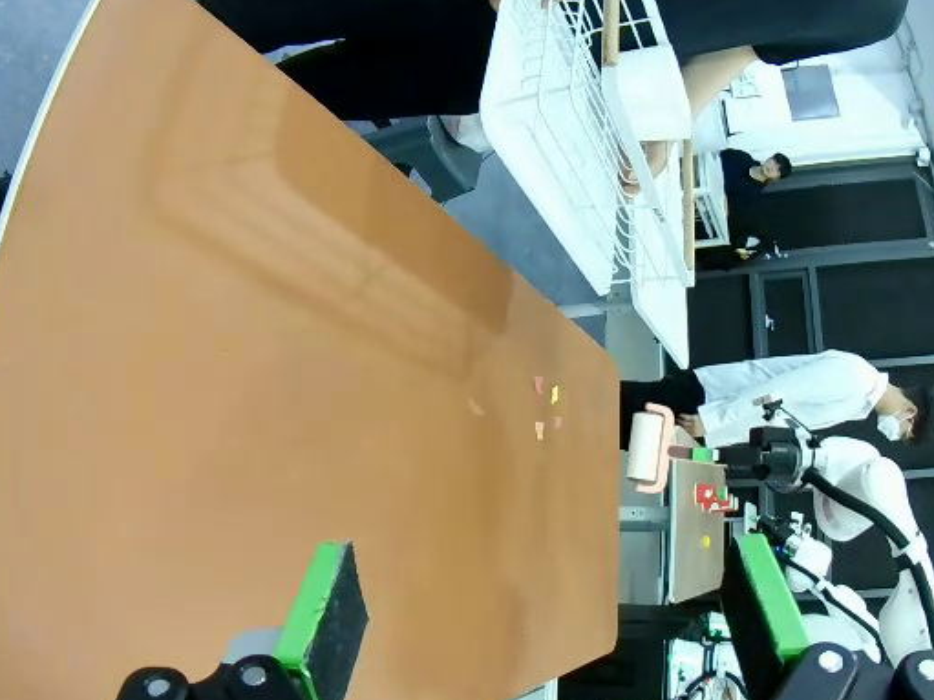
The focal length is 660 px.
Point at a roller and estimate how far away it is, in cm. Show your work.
Pixel: (651, 435)
Edges: (643, 492), (655, 403)
Apparent size = sqrt((655 - 643)^2 + (492 - 403)^2) = 90 px
Physical size ≈ 13.4 cm
Distance = focal length * physical size / apparent size = 660 * 13.4 / 90 = 98.3 cm
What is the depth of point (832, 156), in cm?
352.1
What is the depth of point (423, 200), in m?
0.702
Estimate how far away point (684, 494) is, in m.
2.065
